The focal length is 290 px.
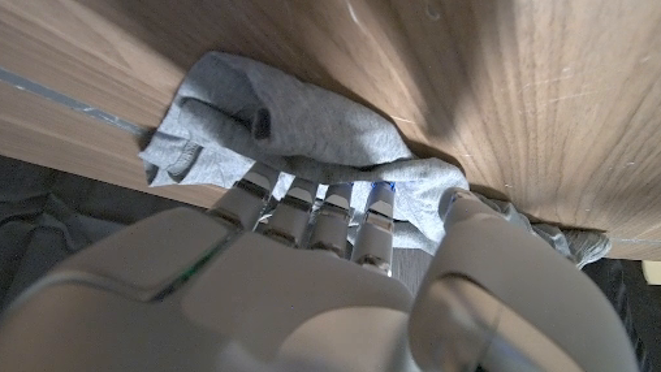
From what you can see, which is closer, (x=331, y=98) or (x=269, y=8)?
(x=269, y=8)

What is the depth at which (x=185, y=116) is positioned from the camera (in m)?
0.14

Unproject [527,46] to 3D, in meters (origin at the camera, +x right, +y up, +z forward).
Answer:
(0.073, 0.048, 0.101)

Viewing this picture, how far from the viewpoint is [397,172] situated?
146 millimetres

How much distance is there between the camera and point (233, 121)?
13.8 cm

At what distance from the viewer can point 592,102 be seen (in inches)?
4.92

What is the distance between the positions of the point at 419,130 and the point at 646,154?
141 mm

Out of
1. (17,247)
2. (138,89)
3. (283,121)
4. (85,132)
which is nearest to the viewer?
(283,121)

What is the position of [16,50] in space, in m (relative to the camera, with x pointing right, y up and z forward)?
(-0.146, 0.059, 0.145)

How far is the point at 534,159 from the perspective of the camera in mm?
183

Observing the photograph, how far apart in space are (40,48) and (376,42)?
0.15 metres

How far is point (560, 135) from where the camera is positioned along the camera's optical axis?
6.03 inches

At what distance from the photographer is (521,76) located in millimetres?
115

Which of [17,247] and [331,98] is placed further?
[17,247]

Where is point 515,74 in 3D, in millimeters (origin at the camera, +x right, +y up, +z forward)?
(78, 43, 115)

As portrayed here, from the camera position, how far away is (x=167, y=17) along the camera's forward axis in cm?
11.4

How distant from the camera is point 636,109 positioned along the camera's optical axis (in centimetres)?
12.6

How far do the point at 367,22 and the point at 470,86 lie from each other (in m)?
0.06

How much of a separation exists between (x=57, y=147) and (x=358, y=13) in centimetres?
31.2

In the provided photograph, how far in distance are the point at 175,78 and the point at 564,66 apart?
0.17m

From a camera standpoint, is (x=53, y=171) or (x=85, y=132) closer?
(x=85, y=132)

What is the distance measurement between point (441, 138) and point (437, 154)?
2.1 cm

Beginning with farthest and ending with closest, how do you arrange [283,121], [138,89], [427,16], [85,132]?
[85,132]
[138,89]
[283,121]
[427,16]
